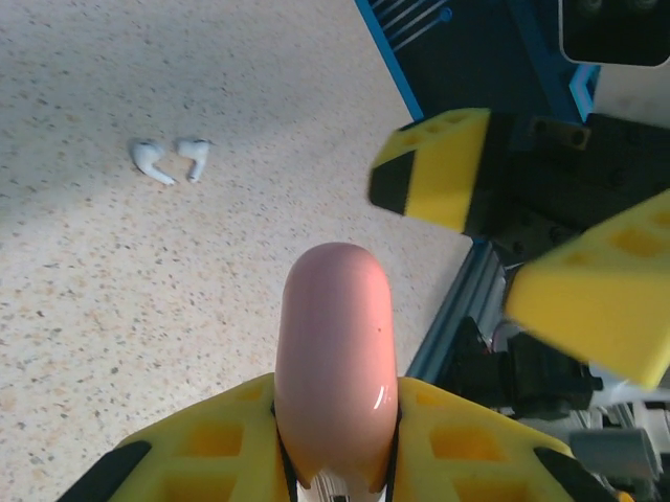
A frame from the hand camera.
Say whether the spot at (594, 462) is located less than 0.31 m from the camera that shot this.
no

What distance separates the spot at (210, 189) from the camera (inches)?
about 12.2 in

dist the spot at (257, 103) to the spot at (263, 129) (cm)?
about 2.7 cm

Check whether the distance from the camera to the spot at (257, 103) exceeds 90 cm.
no

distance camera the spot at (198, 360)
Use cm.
about 26.4 cm

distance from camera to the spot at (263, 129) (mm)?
about 371 mm

